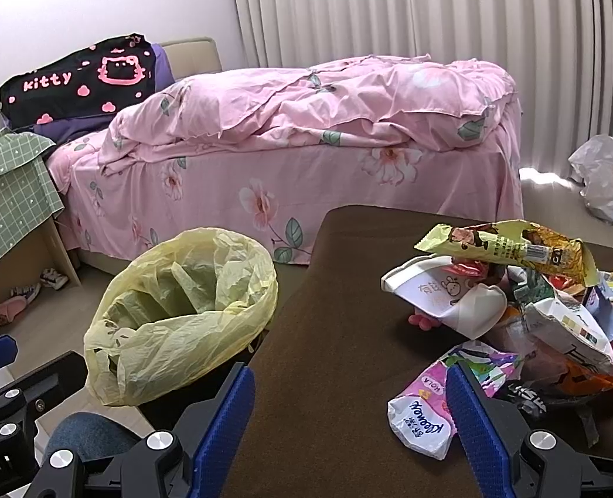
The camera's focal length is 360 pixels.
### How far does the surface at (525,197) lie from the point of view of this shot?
5 feet.

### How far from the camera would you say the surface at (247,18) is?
8 feet.

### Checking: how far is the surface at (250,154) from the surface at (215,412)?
2 feet.

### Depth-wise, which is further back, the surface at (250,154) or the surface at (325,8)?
The surface at (325,8).

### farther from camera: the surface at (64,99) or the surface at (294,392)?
The surface at (64,99).

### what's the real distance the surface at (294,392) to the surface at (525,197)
6 feet.

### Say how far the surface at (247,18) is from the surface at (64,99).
5 feet.

